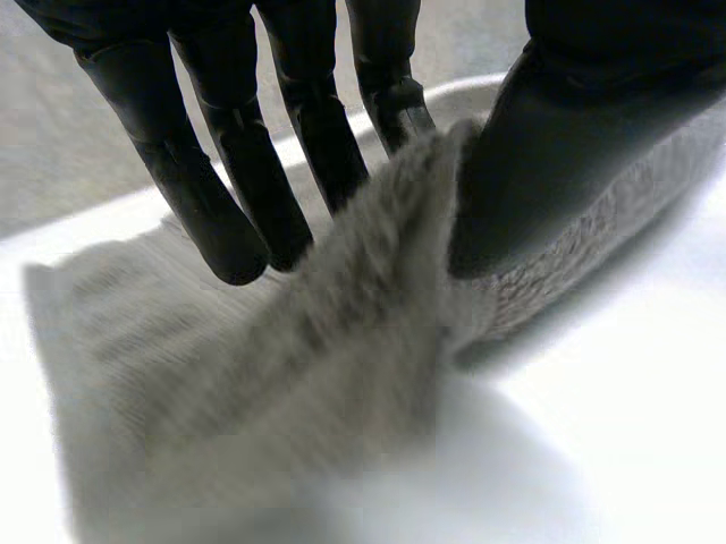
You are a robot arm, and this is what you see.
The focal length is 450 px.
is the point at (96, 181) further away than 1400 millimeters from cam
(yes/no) No.
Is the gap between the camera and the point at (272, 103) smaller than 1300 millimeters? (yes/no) Yes.
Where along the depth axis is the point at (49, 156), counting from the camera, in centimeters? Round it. Around 55 centimeters.
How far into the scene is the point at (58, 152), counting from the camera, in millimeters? Around 558 millimeters.
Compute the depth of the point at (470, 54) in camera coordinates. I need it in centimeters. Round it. Around 100 centimeters.
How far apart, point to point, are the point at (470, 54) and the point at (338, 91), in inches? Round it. Around 15 inches.
